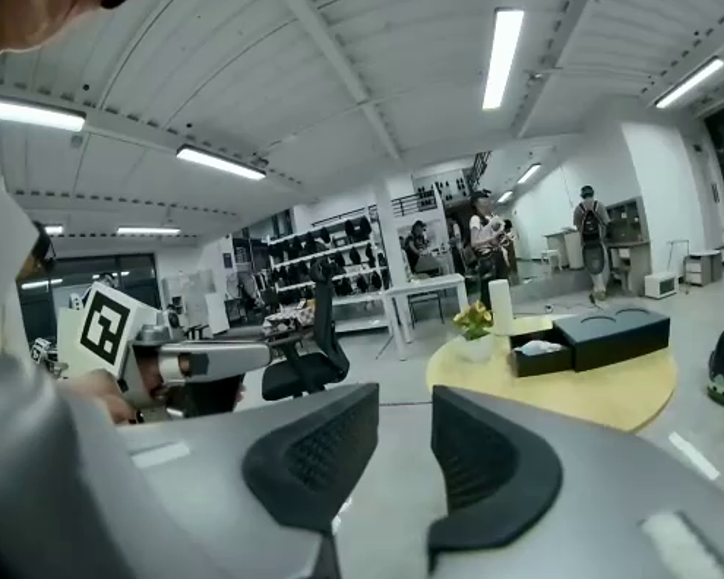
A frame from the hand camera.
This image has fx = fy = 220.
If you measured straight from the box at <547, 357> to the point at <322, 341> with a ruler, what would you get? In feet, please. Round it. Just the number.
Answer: 4
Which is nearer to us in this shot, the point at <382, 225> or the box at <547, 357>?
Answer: box at <547, 357>
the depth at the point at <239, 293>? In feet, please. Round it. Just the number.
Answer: 23
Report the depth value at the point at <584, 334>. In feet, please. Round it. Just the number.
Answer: 1
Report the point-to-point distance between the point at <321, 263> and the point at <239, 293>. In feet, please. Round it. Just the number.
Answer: 22
